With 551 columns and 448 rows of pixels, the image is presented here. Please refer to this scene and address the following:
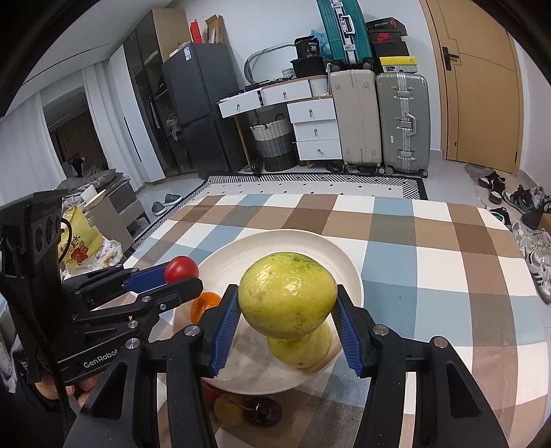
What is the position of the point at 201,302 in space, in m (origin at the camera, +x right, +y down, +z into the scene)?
(-0.089, 0.068, 0.205)

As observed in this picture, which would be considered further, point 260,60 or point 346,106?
point 260,60

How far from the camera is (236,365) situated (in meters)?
0.179

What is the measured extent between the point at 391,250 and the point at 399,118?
4.771ft

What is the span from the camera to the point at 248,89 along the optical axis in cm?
158.3

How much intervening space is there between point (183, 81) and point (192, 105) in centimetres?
33.0

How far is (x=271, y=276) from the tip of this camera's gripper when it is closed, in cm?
3.6

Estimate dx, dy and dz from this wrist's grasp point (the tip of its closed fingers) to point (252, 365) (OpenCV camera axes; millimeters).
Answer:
(-33, 87, 48)

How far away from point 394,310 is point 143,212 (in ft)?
6.982

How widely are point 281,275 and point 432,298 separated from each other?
7.77 inches

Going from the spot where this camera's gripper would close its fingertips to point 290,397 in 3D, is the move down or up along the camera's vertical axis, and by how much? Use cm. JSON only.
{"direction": "down", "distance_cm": 10.5}

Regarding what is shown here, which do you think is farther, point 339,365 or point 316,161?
point 316,161

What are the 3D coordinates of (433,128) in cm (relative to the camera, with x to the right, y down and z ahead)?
(145.1, -108.3, 149.3)

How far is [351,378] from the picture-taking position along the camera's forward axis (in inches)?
6.00

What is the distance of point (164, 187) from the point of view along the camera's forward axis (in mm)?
2633

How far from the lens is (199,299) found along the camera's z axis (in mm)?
207

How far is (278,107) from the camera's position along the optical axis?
170.2 cm

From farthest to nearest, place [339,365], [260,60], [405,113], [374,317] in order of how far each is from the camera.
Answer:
[260,60] → [405,113] → [374,317] → [339,365]

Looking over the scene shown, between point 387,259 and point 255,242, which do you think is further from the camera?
point 255,242

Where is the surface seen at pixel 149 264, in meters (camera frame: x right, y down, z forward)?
(-0.273, 0.051, 0.357)

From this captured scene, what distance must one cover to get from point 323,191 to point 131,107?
322.9 centimetres

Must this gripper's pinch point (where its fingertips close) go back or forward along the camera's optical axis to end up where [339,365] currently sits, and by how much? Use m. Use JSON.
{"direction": "forward", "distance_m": 0.036}

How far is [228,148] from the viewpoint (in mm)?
2014

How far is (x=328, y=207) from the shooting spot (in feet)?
1.235

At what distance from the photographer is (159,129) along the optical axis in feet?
7.580

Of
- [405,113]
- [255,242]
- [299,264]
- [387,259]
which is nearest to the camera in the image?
[299,264]

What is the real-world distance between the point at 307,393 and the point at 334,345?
0.054m
